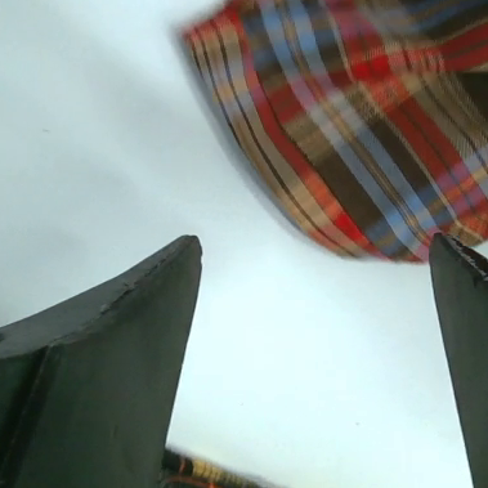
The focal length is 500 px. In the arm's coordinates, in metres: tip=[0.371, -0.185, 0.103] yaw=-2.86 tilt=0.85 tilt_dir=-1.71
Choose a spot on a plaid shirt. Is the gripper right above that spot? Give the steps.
Plaid shirt: pixel (451, 52)
Where the gripper would land: (229, 201)
Error right in the picture ≈ 0.099 m
Error up in the picture ≈ 0.068 m
Picture right, in the arm's axes = (cos(yaw), sin(yaw)) = (cos(-2.86), sin(-2.86)) = (-0.961, -0.278)
Picture up, in the arm's axes = (-sin(yaw), cos(yaw)) = (0.278, -0.961)
Move = error right × picture right + error up × picture up = 0.099 × (-0.961, -0.278) + 0.068 × (0.278, -0.961) = (-0.076, -0.093) m
New position = tip + move = (0.371, -0.185) + (-0.076, -0.093) = (0.295, -0.278) m
Length of the move = √((-0.076)² + (-0.093)²) = 0.120 m
Lined up (within 0.02 m)? 0.120 ≥ 0.02, so no
